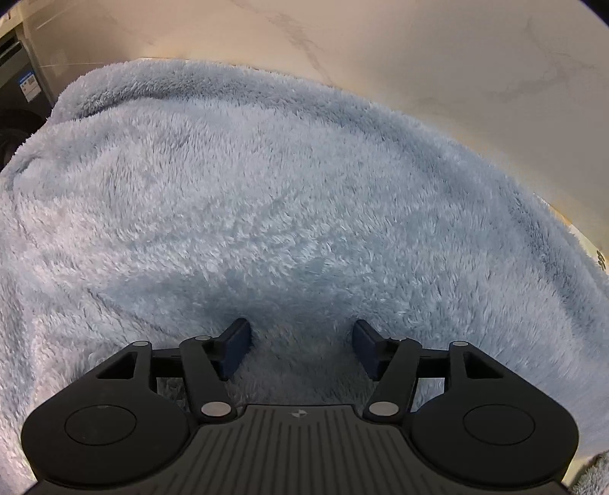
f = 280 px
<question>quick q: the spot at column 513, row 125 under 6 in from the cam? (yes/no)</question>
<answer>No</answer>
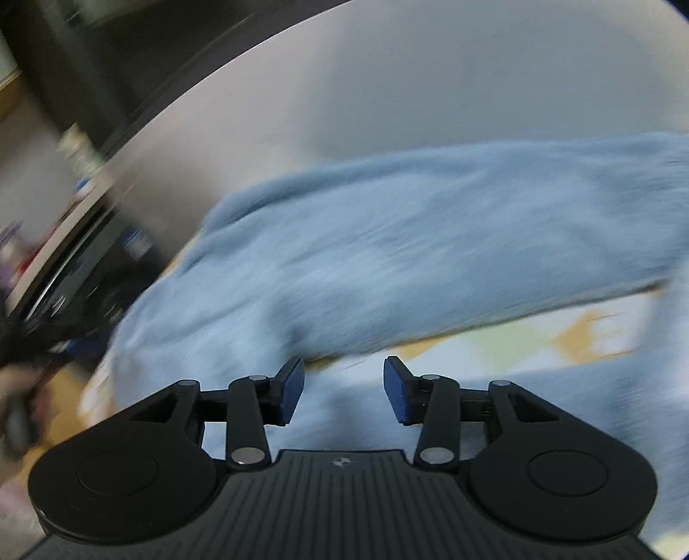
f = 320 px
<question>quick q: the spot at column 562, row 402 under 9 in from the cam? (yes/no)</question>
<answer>Yes</answer>
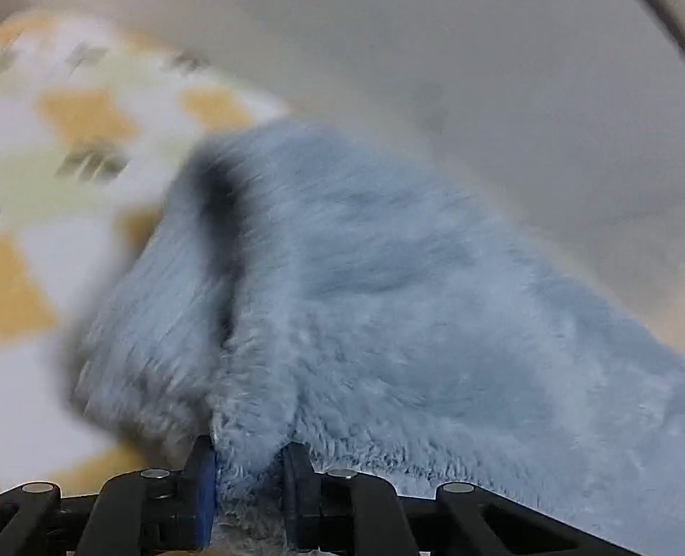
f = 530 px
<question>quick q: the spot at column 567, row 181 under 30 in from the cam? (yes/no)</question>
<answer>Yes</answer>
